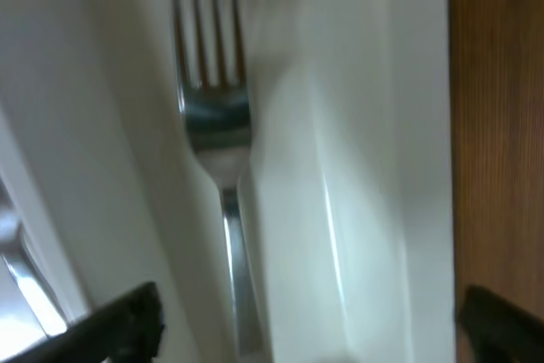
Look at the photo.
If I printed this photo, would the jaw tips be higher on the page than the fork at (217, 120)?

No

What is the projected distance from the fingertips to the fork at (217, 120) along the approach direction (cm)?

Roughly 5.0 centimetres

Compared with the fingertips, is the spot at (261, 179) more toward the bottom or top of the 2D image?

Top

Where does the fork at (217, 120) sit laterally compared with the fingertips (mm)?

Left: 35 millimetres

